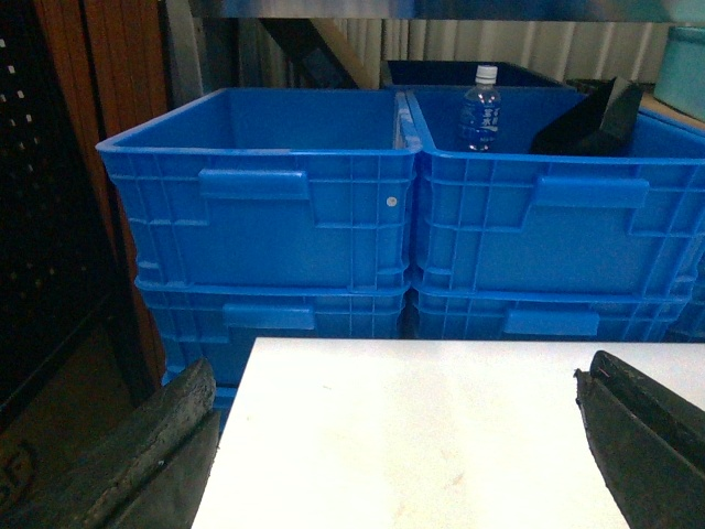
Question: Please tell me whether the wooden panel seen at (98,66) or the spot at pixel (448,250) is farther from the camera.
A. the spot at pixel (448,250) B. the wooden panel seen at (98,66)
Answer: B

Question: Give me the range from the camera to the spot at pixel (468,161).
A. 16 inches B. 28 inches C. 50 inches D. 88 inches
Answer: A

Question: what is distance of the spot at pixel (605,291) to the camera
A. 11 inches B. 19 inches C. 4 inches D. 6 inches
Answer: B

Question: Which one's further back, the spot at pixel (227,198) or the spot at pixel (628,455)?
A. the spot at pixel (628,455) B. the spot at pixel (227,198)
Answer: B

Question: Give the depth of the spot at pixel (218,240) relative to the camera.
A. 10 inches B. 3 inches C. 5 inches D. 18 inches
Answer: D

